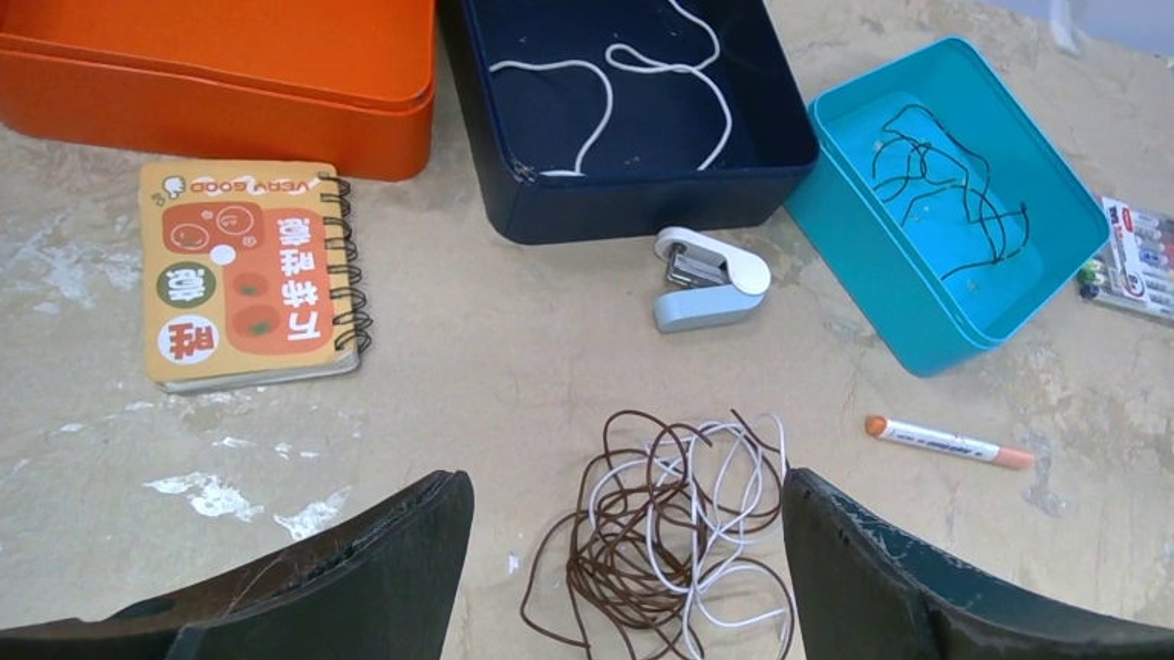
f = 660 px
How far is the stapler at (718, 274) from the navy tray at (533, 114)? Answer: 14.4 cm
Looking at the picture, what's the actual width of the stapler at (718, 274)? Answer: 5.8 cm
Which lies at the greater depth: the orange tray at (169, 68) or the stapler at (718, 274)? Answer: The stapler
